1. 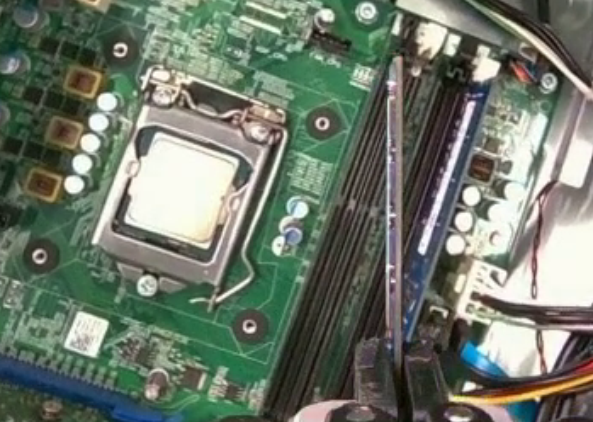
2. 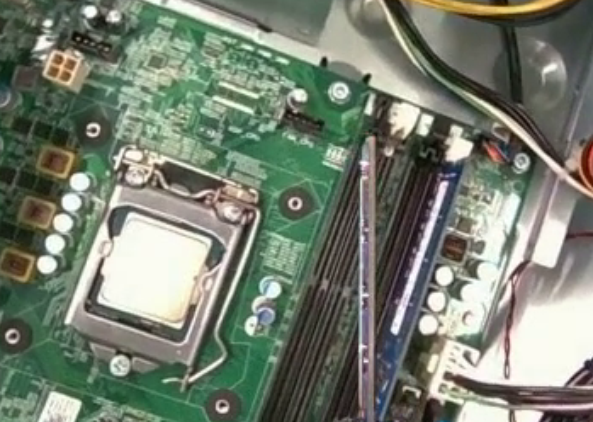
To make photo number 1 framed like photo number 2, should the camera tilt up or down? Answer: up
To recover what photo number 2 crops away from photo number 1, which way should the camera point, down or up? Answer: down
